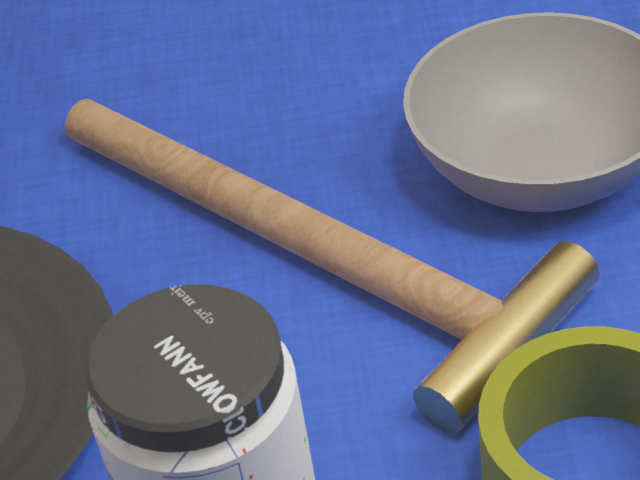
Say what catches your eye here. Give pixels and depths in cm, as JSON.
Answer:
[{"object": "jar", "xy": [196, 390], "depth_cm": 51.2}]

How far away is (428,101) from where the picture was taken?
78.7cm

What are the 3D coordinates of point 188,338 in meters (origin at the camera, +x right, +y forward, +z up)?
(-0.047, 0.530, -0.035)

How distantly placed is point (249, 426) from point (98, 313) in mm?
221

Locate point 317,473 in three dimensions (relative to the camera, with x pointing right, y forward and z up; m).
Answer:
(-0.001, 0.656, -0.103)

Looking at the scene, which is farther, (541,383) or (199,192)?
(199,192)

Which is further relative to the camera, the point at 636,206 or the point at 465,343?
the point at 636,206

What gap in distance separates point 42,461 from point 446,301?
0.196 m

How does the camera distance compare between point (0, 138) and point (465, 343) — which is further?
point (0, 138)

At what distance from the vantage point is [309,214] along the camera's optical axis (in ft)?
2.433

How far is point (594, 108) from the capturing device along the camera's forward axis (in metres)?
0.800

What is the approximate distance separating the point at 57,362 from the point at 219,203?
0.121m

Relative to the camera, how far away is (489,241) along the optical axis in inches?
29.53

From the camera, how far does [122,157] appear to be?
807mm

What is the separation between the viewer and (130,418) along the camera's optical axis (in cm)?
50.6

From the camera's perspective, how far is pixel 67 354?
0.709m

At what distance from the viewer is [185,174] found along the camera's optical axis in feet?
2.558

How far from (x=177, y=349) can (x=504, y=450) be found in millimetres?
148
